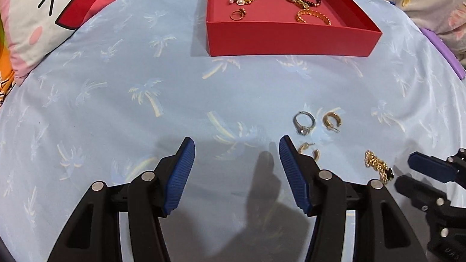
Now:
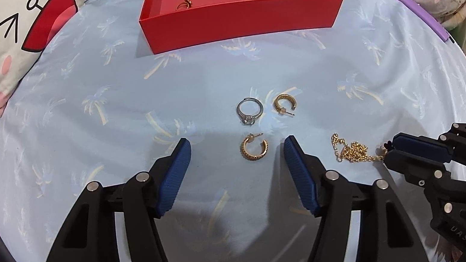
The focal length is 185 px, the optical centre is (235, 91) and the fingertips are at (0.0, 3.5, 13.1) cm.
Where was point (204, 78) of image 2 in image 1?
[263, 88]
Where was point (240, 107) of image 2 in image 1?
[297, 119]
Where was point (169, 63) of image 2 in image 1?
[228, 68]
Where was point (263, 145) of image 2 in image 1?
[315, 153]
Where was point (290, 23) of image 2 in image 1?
[335, 49]
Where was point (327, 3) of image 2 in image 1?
[367, 35]
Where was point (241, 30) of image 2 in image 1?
[295, 48]
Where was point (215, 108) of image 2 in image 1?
[275, 116]
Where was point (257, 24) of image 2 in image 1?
[307, 45]
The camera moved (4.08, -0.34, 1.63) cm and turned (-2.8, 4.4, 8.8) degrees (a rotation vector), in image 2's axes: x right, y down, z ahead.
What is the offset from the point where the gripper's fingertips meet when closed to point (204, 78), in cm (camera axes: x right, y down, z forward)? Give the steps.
Match in image 1: (263, 88)
Lens distortion: small
Without the rotation = (263, 88) rotated by (2.8, -4.4, -8.8) degrees = (247, 76)
Shift in x = 247 - 204 = 43 px
Pixels from centre = 247 - 235 = 12 px
Depth = (focal length * move right - pixels from centre * move ahead) / shift = (185 * 4.08 - 12 * 1.63) / 43 = (754.8 - 19.56) / 43 = 735.24 / 43 = 17.1 cm
Right of the camera = (x - centre x) * depth / focal length = (204 - 235) * 17.1 / 185 = -2.9 cm
Down from the camera = (y - centre y) * depth / focal length = (78 - 91) * 17.1 / 185 = -1.2 cm
From the fingertips = (right, down, depth) - fingertips = (-2.9, -1.2, 17.1) - (0.0, 3.5, 13.1) = (-2.9, -4.7, 4.0) cm
Between the fingers? no
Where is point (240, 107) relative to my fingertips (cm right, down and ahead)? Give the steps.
Match in image 1: (297, 119)
Lens distortion: small
Without the rotation = (297, 119) rotated by (2.8, -4.4, -8.8) degrees = (284, 101)
Shift in x = 284 - 240 = 44 px
Pixels from centre = 284 - 235 = 49 px
Depth = (focal length * move right - pixels from centre * move ahead) / shift = (185 * 4.08 - 49 * 1.63) / 44 = (754.8 - 79.87) / 44 = 674.93 / 44 = 15.3 cm
Right of the camera = (x - centre x) * depth / focal length = (240 - 235) * 15.3 / 185 = 0.4 cm
Down from the camera = (y - centre y) * depth / focal length = (107 - 91) * 15.3 / 185 = 1.3 cm
From the fingertips = (right, down, depth) - fingertips = (0.4, 1.3, 15.3) - (0.0, 3.5, 13.1) = (0.4, -2.2, 2.2) cm
Between the fingers? no
